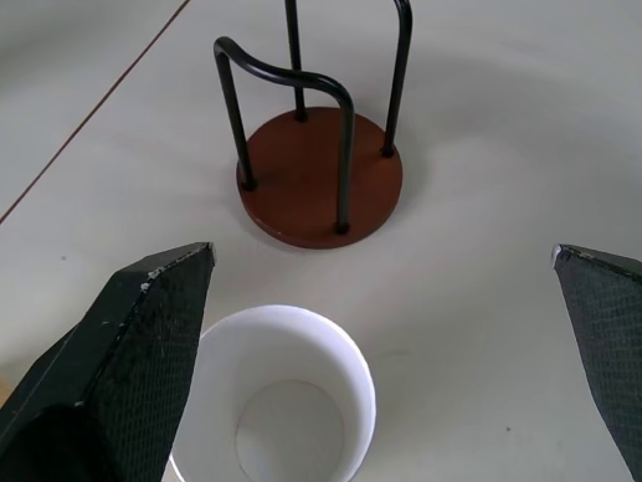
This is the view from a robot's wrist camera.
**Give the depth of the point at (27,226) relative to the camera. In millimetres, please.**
~293 millimetres.

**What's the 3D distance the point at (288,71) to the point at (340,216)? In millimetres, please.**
~94 millimetres.

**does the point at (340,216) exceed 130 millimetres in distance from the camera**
Yes.

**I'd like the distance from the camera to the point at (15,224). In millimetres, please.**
~294 millimetres.

